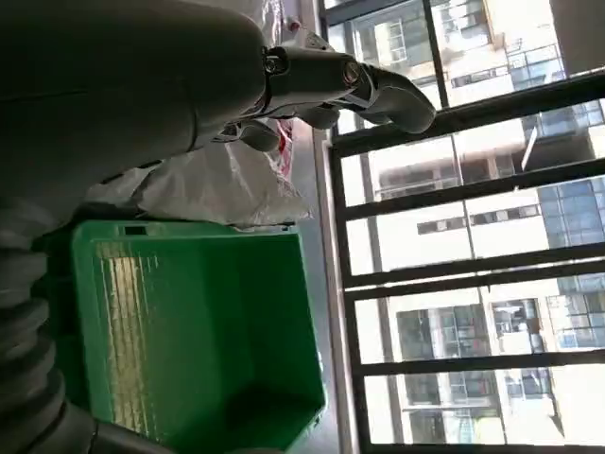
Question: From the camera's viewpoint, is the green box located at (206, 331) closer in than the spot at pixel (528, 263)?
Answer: Yes

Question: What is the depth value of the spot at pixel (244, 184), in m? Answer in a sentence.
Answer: Relative to the camera, the spot at pixel (244, 184) sits at a depth of 0.50 m.

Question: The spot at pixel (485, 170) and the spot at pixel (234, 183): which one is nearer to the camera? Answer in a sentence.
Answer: Measured from the camera, the closer of the spot at pixel (485, 170) and the spot at pixel (234, 183) is the spot at pixel (234, 183).

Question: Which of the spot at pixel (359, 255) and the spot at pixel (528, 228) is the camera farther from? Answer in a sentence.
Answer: Given the spot at pixel (359, 255) and the spot at pixel (528, 228), the farther one from the lens is the spot at pixel (359, 255).

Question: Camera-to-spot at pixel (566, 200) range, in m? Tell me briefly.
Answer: The spot at pixel (566, 200) sits 2.86 m from the camera.

